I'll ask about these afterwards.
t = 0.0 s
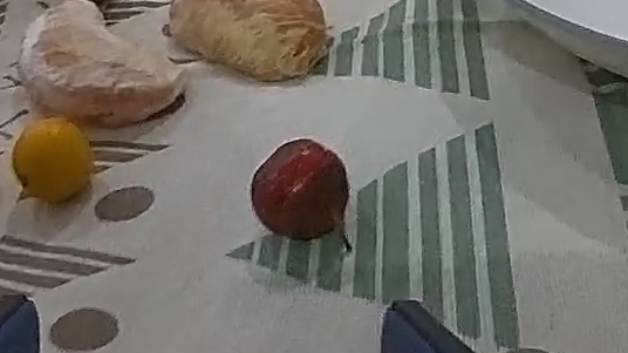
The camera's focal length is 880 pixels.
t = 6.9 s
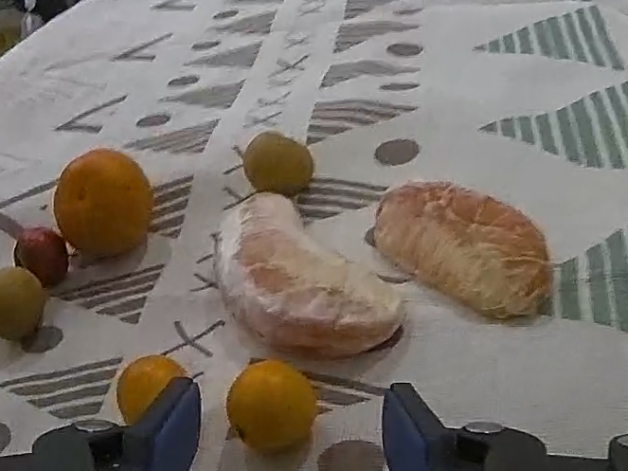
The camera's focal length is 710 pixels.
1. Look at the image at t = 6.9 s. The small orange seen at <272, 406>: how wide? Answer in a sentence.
A grasp on the small orange seen at <272, 406> requires a jaw opening of about 2.7 cm.
